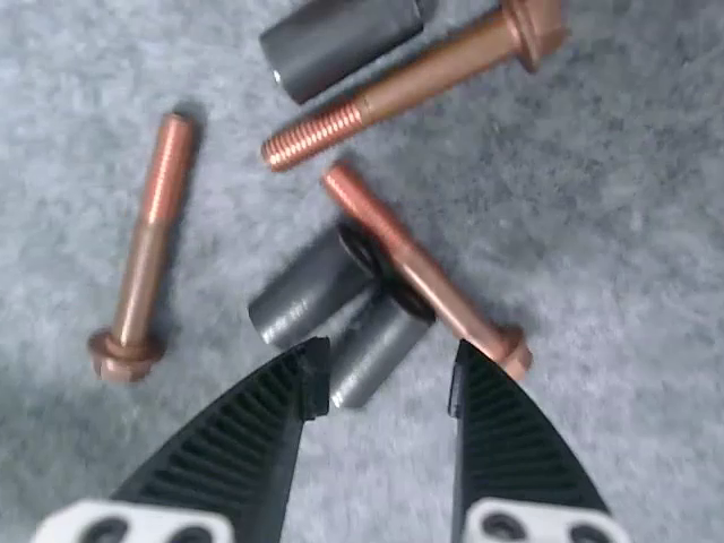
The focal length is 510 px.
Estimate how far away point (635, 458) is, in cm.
16.1
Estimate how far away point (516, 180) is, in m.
0.134
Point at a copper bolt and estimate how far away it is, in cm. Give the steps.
Location: (423, 273)
Edge pixels: (326, 177), (527, 369)
Size in pixels = sqrt((527 - 326)^2 + (369 - 177)^2) = 278 px
True size ≈ 7.4 cm
Depth = focal length * true size / size in pixels = 510 * 7.4 / 278 = 13.6 cm
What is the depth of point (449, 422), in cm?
16.0
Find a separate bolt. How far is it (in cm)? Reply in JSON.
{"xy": [145, 249], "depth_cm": 13.6}
